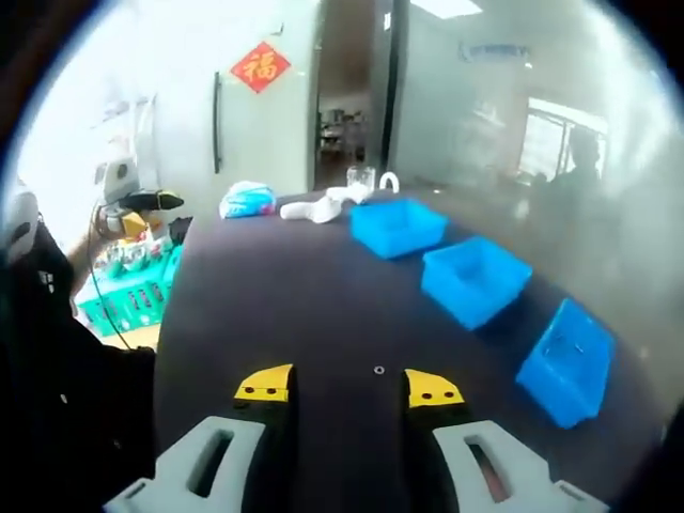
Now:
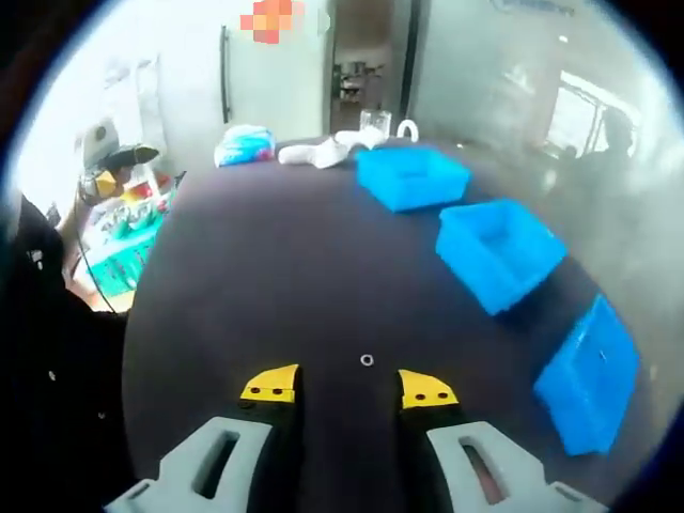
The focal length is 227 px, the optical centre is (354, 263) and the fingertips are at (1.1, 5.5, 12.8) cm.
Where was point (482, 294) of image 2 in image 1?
[462, 315]
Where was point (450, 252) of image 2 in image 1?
[433, 287]
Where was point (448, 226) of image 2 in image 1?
[430, 266]
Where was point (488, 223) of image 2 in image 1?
[464, 260]
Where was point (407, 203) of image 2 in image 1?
[395, 251]
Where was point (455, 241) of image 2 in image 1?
[437, 277]
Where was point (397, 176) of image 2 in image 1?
[385, 229]
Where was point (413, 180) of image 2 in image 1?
[398, 231]
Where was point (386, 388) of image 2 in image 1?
[389, 388]
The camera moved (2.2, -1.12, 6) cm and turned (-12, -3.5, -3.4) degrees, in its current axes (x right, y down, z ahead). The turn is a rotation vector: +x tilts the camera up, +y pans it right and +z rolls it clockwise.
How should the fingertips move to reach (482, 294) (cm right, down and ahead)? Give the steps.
Same point in image 1: (462, 315)
Lens distortion: too large to triangulate
Depth: about 20.0 cm
Right of the camera: about 12.8 cm
Down from the camera: about 3.1 cm
Offset = (right, down, depth) - fingertips = (12.8, 3.1, 20.0) - (1.1, 5.5, 12.8) = (11.7, -2.4, 7.2) cm
Between the fingers? no
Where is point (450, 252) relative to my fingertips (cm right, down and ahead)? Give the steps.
Same point in image 1: (433, 287)
Lens distortion: small
Without the rotation = (433, 287) rotated by (12, 3.5, 3.4) degrees = (449, 244)
Disparity in y = 244 - 252 = -8 px, too small to triangulate
Depth: about 23.3 cm
Right of the camera: about 10.5 cm
Down from the camera: about -1.2 cm
Offset = (right, down, depth) - fingertips = (10.5, -1.2, 23.3) - (1.1, 5.5, 12.8) = (9.4, -6.7, 10.5) cm
Between the fingers? no
